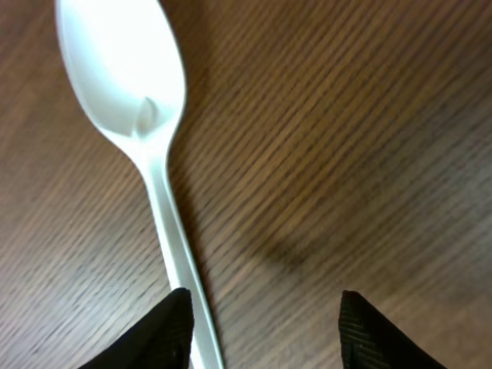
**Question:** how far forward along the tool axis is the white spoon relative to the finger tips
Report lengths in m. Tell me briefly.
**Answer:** 0.050 m or so.

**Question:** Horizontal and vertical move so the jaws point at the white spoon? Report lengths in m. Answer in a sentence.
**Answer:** I'd say 0.050 m to the left and 0.069 m up.

